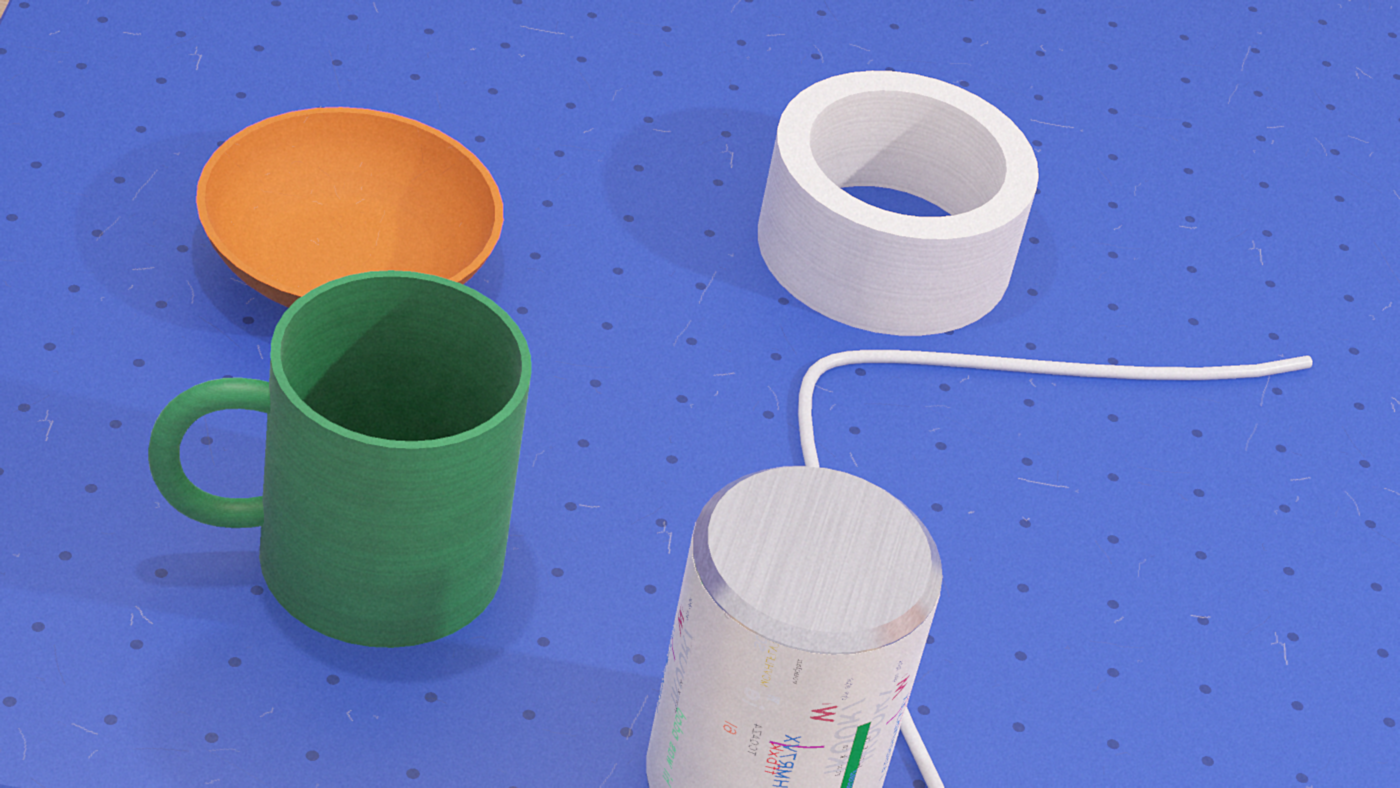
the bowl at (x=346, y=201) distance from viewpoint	1066 mm
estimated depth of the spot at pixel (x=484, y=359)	919 mm
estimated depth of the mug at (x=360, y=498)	868 mm
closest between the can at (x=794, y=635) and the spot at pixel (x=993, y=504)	The can at (x=794, y=635)
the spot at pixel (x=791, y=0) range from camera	1211 mm
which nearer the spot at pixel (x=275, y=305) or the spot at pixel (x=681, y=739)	The spot at pixel (x=681, y=739)
